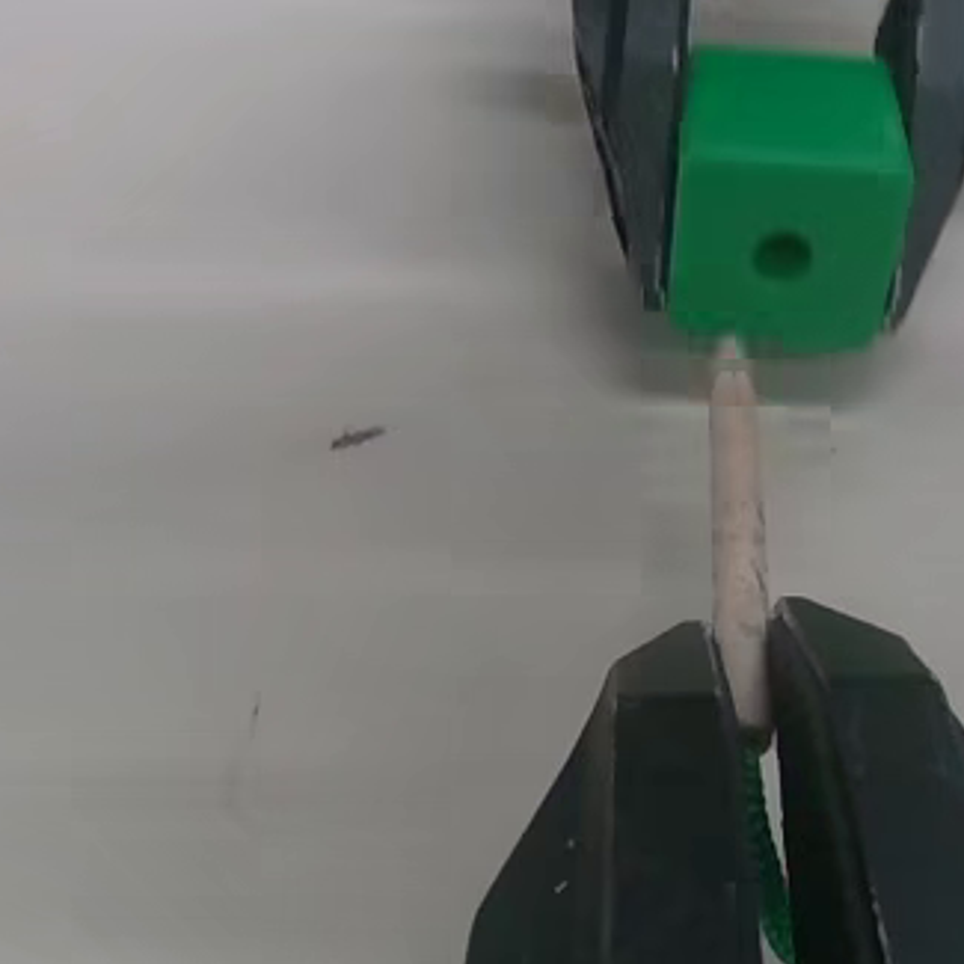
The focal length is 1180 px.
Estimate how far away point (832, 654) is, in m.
0.083
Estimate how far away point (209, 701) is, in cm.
13.4
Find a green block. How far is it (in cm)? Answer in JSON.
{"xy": [796, 149], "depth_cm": 13.7}
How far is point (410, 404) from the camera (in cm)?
16.2
